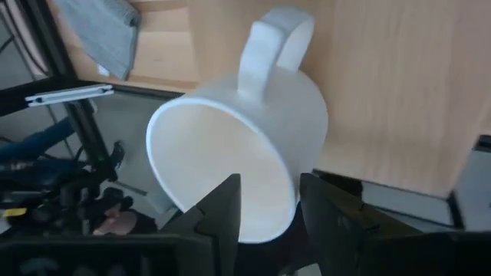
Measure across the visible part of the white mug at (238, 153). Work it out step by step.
True size: about 12.3 cm
Edge pixels: (179, 207), (315, 85)
Size in pixels = sqrt((315 - 179)^2 + (207 - 85)^2) = 183 px
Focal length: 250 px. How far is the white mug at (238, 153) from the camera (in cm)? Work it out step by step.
Distance = focal length * true size / size in pixels = 250 * 12.3 / 183 = 16.8 cm
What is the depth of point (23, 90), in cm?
48.1
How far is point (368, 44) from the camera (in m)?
0.153
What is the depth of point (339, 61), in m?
0.165
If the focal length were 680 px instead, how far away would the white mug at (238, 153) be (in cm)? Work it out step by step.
Distance = focal length * true size / size in pixels = 680 * 12.3 / 183 = 45.7 cm
